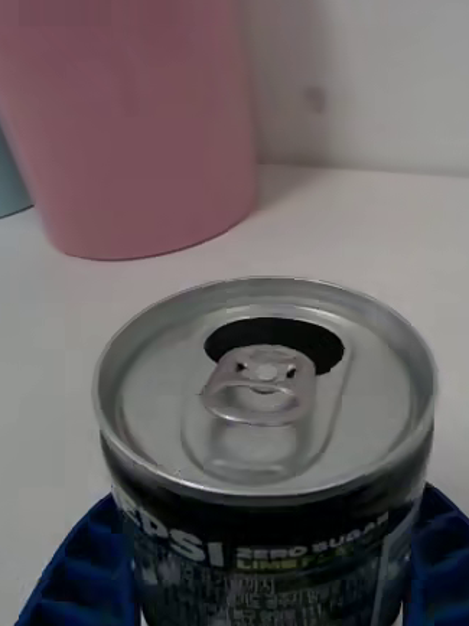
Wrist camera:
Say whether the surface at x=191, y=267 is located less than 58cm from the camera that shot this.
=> Yes
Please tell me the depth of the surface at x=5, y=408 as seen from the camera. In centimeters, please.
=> 24.9cm
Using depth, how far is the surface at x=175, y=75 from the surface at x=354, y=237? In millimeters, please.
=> 131mm
